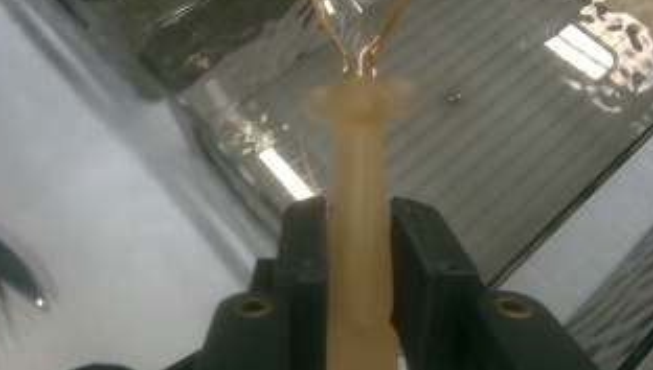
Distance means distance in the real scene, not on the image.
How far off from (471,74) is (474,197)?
0.076 metres

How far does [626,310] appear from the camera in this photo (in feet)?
0.564

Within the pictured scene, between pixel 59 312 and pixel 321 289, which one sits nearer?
pixel 321 289

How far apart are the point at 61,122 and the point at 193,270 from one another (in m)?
0.113

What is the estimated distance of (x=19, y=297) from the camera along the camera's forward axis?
206mm

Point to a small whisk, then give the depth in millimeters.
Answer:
[356, 212], 84 millimeters

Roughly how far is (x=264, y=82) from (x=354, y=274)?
18.9cm

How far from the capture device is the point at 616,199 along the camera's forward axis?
0.780 feet

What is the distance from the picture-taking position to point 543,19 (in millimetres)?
282

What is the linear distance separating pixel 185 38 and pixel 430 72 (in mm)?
138

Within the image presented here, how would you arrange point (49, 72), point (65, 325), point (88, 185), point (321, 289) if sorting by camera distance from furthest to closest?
1. point (49, 72)
2. point (88, 185)
3. point (65, 325)
4. point (321, 289)

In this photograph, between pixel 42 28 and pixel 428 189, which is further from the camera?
pixel 42 28

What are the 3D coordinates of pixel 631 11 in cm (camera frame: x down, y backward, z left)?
(-10.5, -28.1, -18.4)

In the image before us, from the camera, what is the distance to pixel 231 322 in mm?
62

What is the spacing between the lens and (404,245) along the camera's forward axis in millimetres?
81

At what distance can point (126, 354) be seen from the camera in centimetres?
19.8

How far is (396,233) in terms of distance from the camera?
0.279ft

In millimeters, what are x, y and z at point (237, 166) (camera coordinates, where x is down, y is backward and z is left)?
(-10, -235, 46)
